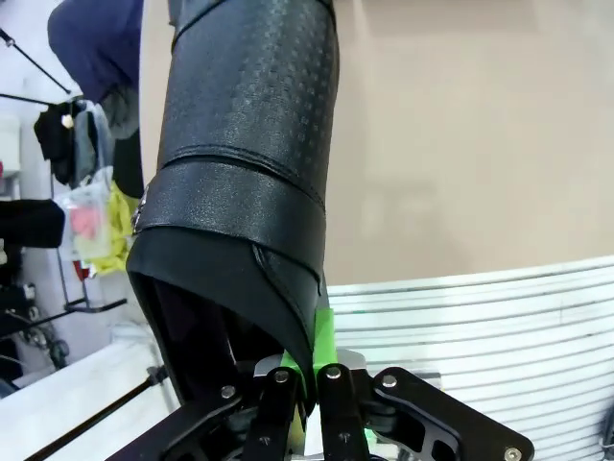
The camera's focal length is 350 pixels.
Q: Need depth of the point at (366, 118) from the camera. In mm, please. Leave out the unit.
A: 371
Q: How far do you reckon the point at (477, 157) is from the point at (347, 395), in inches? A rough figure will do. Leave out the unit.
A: 13
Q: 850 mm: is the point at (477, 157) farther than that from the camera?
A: No.
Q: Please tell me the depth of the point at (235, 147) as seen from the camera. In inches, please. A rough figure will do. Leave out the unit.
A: 4
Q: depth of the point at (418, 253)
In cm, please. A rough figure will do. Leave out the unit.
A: 37
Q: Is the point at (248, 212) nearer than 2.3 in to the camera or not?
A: No.
